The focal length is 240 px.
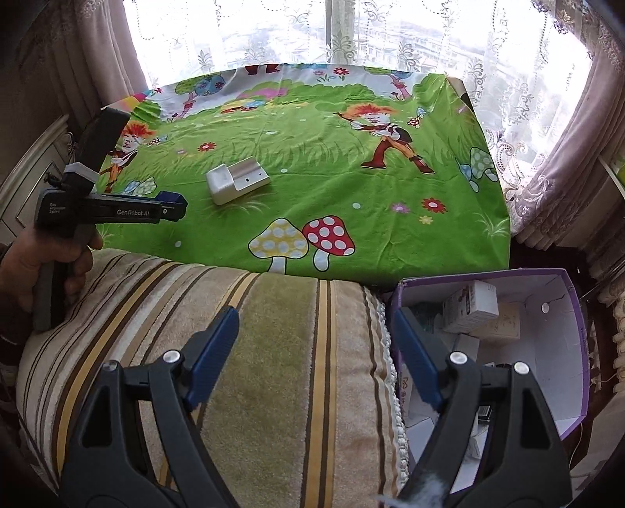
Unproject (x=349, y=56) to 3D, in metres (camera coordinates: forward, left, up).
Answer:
(0.547, -0.096, 0.546)

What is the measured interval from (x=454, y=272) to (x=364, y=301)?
0.371 feet

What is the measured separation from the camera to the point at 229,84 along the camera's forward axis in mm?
568

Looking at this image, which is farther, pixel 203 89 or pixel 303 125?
pixel 203 89

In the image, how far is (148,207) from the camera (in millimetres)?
182

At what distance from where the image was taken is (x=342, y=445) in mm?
90

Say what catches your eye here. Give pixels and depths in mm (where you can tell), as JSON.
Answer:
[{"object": "cushion", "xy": [273, 351], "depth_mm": 130}, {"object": "bin", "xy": [563, 351]}]

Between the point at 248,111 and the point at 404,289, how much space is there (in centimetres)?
50.4

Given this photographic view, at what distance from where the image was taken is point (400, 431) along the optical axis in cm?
11.9

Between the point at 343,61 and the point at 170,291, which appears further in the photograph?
the point at 343,61

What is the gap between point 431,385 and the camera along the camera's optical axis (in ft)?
0.209

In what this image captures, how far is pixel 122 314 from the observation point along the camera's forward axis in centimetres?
12.9

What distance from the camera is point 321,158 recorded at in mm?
354

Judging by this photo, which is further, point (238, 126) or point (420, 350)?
point (238, 126)

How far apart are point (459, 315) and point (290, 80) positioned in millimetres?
668

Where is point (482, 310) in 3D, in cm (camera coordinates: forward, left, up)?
(20.5, -17.7, -7.3)

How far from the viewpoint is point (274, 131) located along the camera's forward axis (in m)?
0.411

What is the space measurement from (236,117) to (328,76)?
29.0 cm
